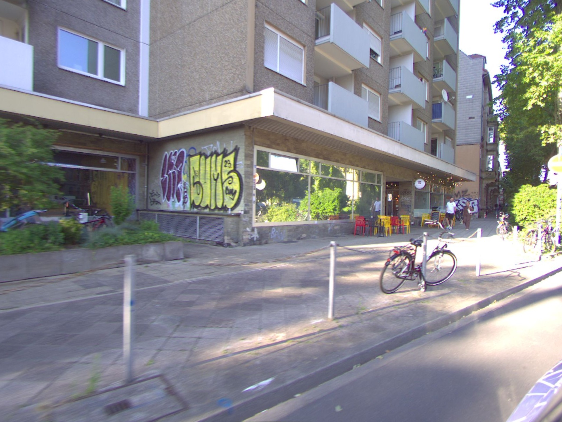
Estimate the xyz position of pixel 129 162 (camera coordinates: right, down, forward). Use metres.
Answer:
(-6.05, -1.87, 13.69)

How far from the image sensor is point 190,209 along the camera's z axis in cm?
1179

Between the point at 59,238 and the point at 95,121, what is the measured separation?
591 cm

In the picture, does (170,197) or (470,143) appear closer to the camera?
(170,197)

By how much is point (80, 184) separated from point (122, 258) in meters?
12.7

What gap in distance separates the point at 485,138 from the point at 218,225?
42920 mm

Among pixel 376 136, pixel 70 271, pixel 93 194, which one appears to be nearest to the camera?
pixel 70 271

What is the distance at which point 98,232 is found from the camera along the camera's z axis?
6750 mm

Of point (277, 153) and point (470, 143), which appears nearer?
point (277, 153)

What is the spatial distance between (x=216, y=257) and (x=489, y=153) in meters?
47.9

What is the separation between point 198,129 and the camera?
11.4m

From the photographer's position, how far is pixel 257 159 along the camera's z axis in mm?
10740

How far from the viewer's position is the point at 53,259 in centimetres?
586

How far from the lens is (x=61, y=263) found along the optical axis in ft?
19.6

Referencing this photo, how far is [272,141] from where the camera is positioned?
11.2 meters

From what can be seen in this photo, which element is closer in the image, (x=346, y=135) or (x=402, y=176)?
(x=346, y=135)

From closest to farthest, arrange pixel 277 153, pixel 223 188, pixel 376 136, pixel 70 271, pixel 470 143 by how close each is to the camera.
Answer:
pixel 70 271
pixel 223 188
pixel 277 153
pixel 376 136
pixel 470 143

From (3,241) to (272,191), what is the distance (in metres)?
9.58

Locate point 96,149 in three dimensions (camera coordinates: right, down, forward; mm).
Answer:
(-6582, -2106, 12174)

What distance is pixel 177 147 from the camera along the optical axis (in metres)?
12.4

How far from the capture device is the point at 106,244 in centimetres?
658

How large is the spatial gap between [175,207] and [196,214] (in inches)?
77.0

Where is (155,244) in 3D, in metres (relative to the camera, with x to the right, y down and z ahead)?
(-2.68, 0.69, 7.37)
